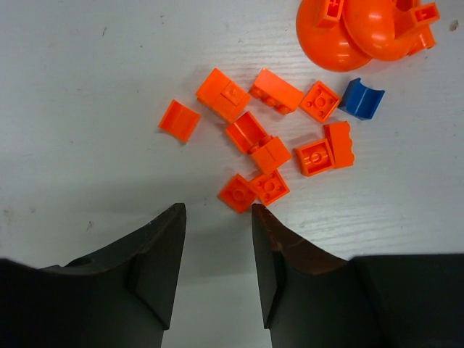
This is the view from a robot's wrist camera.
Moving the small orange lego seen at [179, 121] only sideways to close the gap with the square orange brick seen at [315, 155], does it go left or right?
right

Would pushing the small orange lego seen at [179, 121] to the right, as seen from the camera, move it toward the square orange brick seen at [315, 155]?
yes

